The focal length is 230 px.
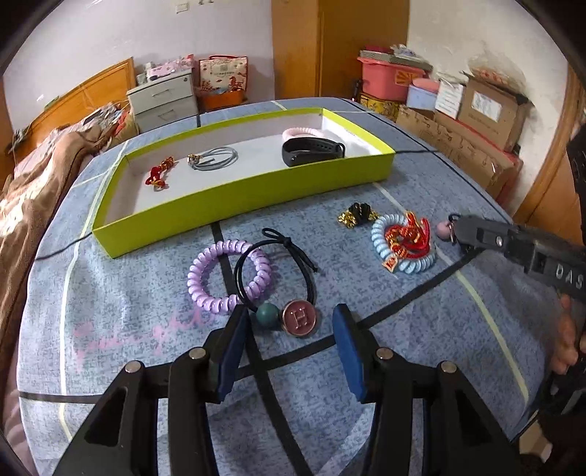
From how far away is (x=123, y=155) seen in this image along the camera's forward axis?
281 millimetres

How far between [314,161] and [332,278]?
120 millimetres

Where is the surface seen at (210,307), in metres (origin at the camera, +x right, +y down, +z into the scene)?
(-0.045, 0.032, 0.121)

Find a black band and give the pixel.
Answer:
[313, 152]

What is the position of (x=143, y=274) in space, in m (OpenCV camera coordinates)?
(-0.107, 0.016, 0.139)

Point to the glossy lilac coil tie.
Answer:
(227,276)

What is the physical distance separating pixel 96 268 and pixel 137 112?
4.274 feet

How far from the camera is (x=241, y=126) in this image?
0.249m

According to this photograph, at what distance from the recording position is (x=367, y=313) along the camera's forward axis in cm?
12.1

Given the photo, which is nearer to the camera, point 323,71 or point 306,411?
point 306,411

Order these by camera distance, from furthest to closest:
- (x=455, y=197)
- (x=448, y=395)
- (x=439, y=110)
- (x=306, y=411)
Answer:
(x=439, y=110) > (x=455, y=197) > (x=306, y=411) > (x=448, y=395)

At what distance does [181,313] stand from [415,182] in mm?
245

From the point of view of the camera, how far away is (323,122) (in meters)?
0.279

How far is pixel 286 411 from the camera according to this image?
8.7 cm

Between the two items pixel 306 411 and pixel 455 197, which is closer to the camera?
pixel 306 411

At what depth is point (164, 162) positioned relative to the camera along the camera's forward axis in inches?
8.72

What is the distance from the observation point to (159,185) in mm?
195

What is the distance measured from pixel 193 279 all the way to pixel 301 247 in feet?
0.244

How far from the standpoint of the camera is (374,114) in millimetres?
356
